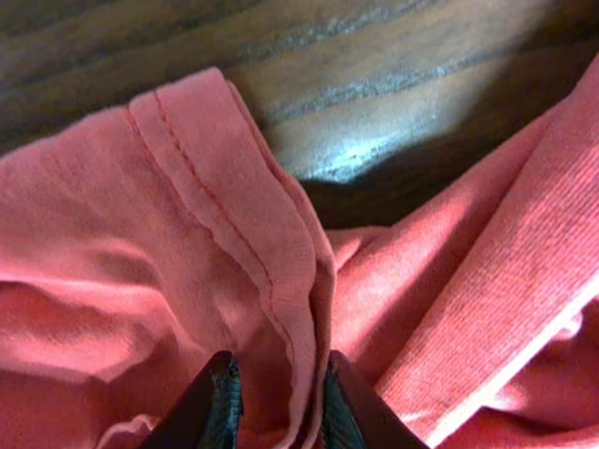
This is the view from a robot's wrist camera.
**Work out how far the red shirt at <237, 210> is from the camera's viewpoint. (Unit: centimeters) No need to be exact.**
9

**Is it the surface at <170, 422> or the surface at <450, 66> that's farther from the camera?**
surface at <450, 66>

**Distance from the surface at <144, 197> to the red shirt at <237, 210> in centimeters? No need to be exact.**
2

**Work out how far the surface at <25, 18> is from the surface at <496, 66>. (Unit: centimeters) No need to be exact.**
10

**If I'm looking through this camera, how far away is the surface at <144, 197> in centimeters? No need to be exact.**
9

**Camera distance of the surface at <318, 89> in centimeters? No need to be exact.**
9

